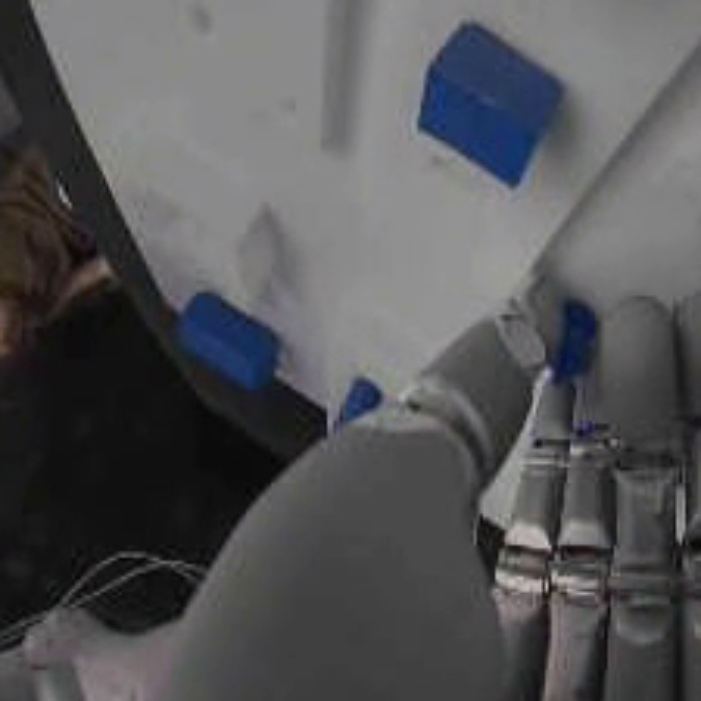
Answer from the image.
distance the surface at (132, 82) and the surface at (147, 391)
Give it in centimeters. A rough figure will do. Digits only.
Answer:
157
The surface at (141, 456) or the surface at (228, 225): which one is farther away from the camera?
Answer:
surface at (141, 456)
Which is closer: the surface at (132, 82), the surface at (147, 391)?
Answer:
surface at (132, 82)
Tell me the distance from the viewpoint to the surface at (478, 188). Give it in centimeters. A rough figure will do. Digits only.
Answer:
11
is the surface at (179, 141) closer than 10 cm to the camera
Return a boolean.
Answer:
false
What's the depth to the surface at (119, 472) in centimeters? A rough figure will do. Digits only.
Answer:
142
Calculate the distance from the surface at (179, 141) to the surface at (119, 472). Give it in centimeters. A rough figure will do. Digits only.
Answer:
152
